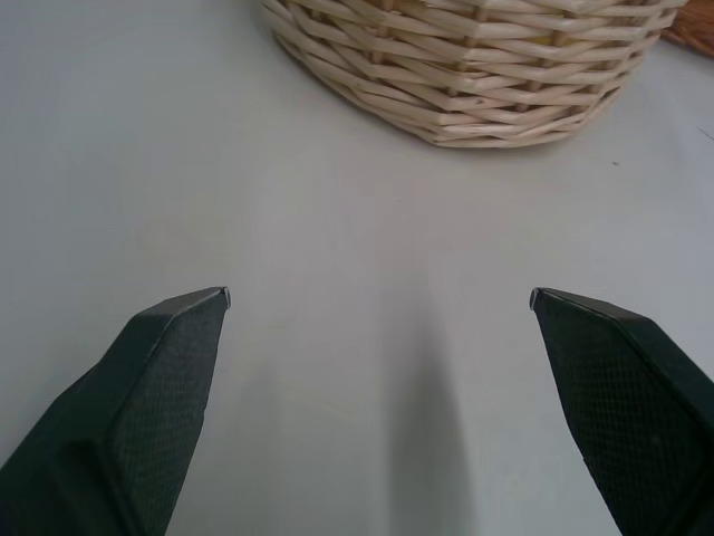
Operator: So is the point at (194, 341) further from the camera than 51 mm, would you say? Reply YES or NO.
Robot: YES
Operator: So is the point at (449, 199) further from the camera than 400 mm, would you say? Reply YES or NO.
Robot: NO
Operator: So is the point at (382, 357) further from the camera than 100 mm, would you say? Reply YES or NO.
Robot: YES
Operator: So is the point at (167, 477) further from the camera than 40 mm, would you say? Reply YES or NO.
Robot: YES
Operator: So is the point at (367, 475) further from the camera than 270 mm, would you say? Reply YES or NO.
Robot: NO
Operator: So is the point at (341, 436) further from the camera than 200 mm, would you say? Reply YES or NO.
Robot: NO
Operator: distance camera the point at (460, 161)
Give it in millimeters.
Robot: 191
